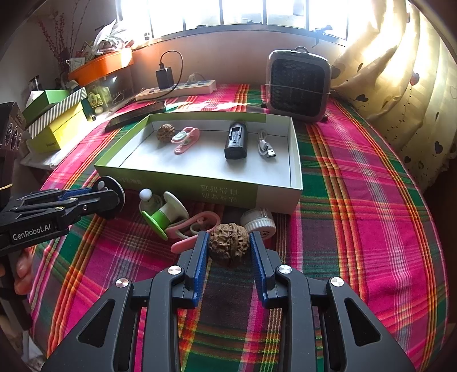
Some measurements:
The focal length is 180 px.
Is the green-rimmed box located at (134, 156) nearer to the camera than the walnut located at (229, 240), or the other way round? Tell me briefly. The walnut is closer.
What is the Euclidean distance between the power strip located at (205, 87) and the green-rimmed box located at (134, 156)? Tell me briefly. Around 30.1 cm, point to point.
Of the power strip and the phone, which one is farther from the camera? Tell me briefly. The more distant is the power strip.
